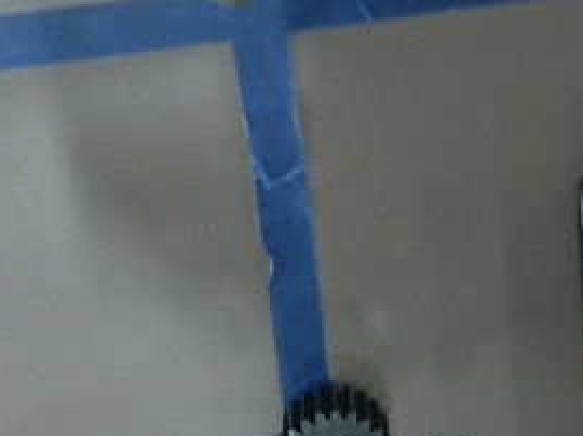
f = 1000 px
Can you tell how far the point at column 432, row 255 is from the camera?
=> 194 millimetres
Distance of the point at column 160, row 48 relative to the point at column 39, row 296?
=> 55 millimetres
How far is the point at column 126, row 26 from where the picture was taken?
=> 179 millimetres
